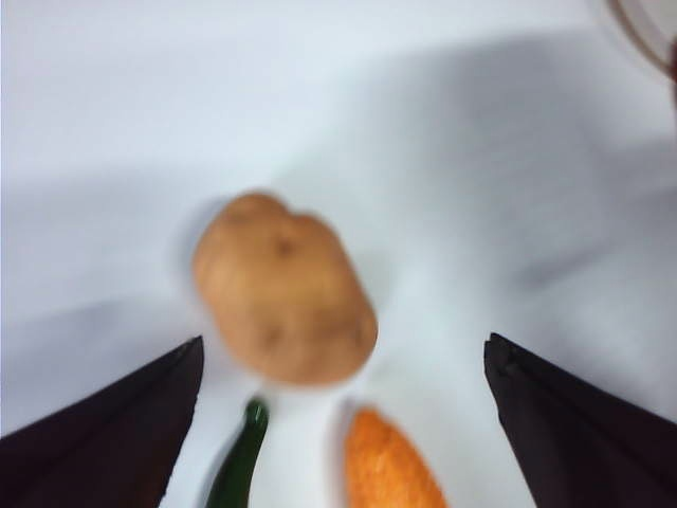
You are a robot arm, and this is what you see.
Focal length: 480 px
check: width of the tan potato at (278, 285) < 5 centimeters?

No

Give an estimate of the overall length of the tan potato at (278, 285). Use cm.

8.9 centimeters

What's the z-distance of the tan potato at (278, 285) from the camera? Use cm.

19.2 centimeters

